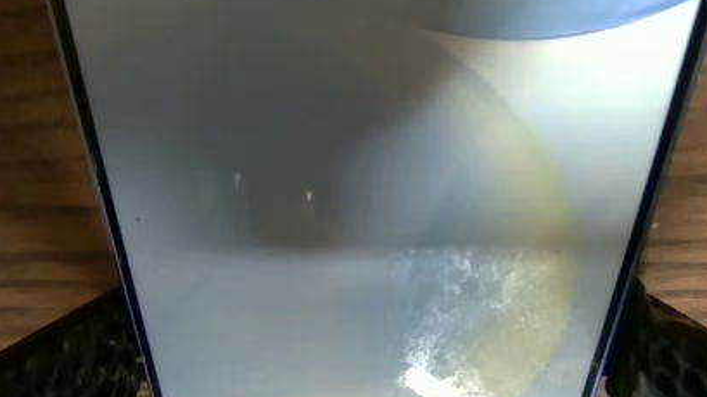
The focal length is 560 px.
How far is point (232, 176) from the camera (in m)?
0.077
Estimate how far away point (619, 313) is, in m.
0.089
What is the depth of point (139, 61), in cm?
6.9
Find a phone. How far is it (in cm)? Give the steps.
Location: (384, 119)
Edge pixels: (80, 118), (680, 125)
Span in the image = √((680 - 80)² + (125 - 118)²) = 600 px
Real span ≈ 7.9 cm
Distance = focal length × real span / span in the image = 560 × 7.9 / 600 = 7.4 cm
